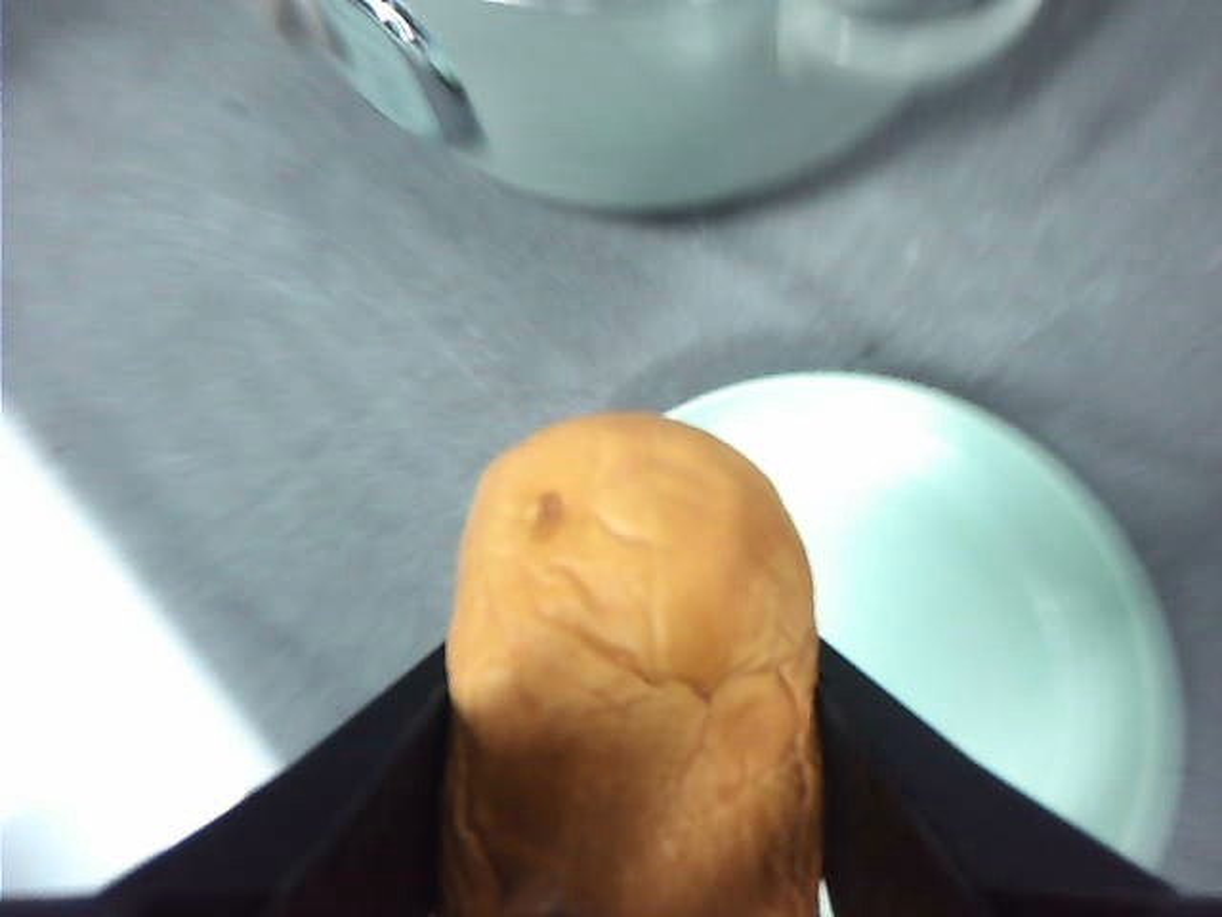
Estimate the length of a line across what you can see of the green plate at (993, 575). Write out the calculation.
Physical size ≈ 18.6 cm
Edge pixels: (734, 385), (1183, 744)
Size in pixels = √((1183 - 734)² + (744 - 385)²) = 575 px
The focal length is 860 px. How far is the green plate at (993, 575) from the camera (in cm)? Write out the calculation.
Depth = focal length · physical size / size in pixels = 860 · 18.6 / 575 = 27.8 cm
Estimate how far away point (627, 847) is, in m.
0.089
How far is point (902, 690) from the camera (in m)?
0.286
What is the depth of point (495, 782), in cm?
9.3
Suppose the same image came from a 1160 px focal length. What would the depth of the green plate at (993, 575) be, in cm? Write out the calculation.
Depth = focal length · physical size / size in pixels = 1160 · 18.6 / 575 = 37.5 cm
